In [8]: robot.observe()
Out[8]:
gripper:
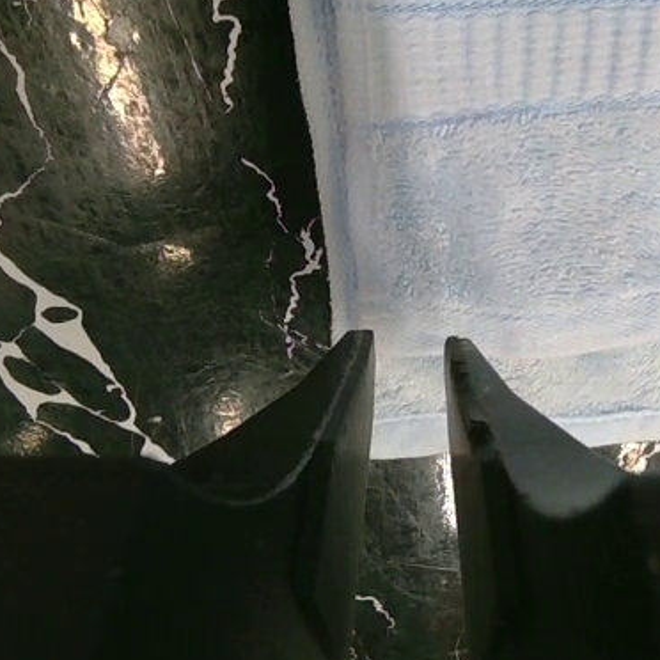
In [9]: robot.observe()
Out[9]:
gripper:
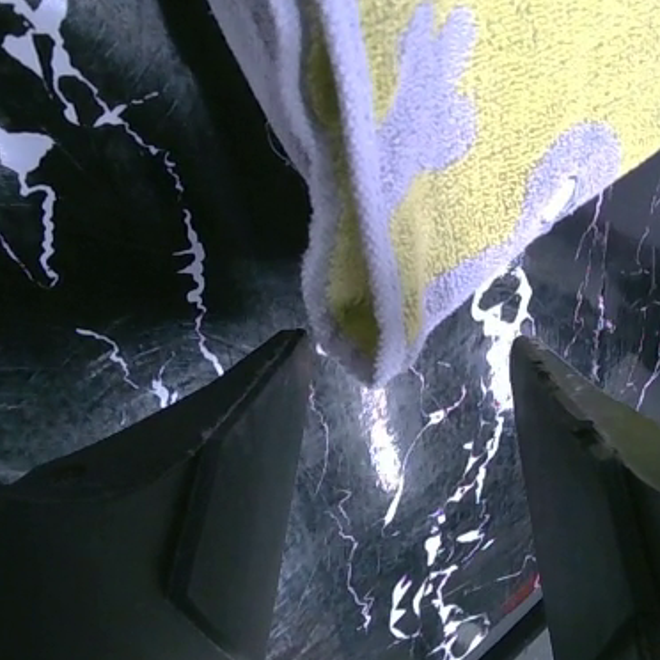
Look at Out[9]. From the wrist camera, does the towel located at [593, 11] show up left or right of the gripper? right
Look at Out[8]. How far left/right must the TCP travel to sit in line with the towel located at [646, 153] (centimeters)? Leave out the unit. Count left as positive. -5.3
